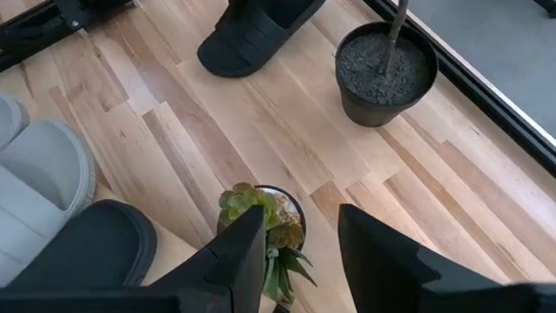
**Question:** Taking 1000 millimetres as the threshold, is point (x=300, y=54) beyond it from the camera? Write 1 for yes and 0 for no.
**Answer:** 0

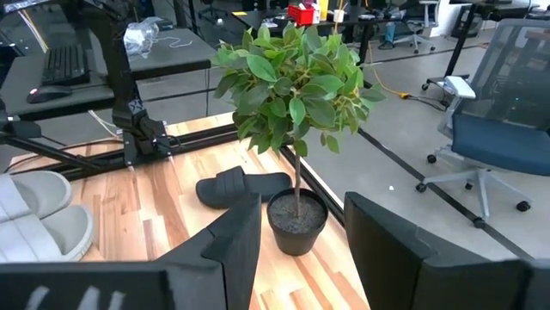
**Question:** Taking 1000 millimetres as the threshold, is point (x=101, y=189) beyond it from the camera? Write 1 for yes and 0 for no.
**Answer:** 0

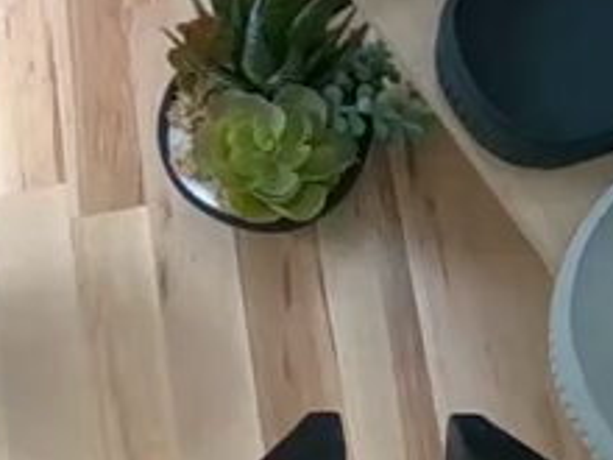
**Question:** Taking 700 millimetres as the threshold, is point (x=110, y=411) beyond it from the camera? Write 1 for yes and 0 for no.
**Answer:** 0

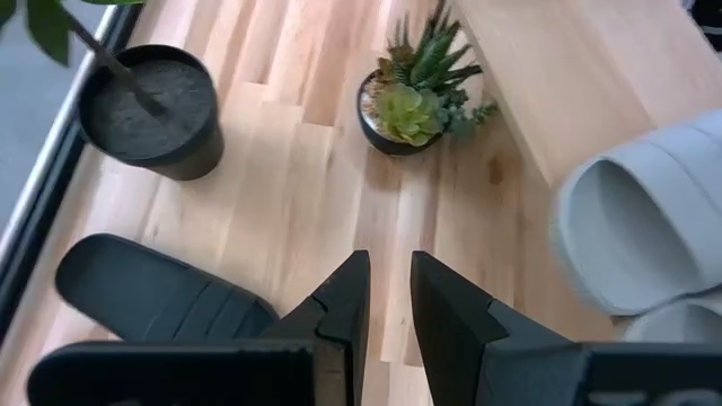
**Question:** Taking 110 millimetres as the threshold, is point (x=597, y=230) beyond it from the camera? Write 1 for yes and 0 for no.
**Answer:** 1

